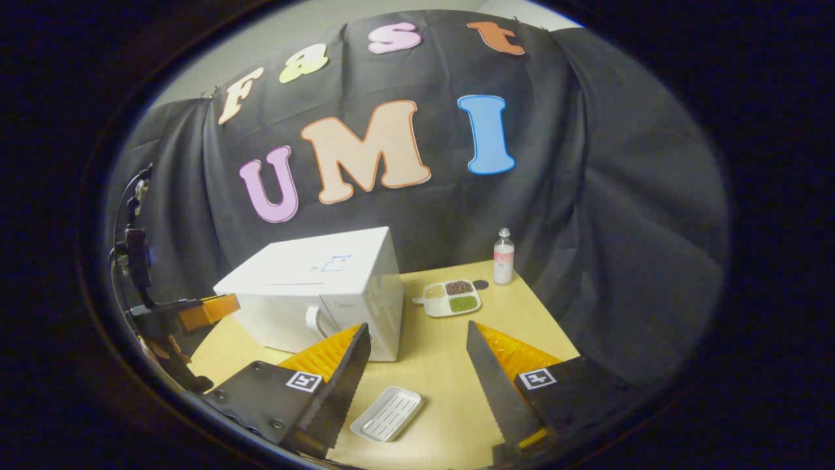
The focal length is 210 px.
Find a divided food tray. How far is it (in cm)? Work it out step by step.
Pixel: (451, 296)
Edge pixels: (420, 303), (478, 294)
Apparent size = sqrt((478 - 420)^2 + (303 - 294)^2) = 59 px
Physical size: about 16.5 cm
Distance = focal length * physical size / apparent size = 210 * 16.5 / 59 = 58.7 cm
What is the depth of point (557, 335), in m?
0.348
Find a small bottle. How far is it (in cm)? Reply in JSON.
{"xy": [503, 256], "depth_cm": 54.1}
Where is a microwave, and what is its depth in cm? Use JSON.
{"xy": [327, 287], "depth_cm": 30.2}
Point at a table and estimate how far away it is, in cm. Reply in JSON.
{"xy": [522, 327], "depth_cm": 41.2}
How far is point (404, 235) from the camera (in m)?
0.680
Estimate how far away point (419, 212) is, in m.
0.648
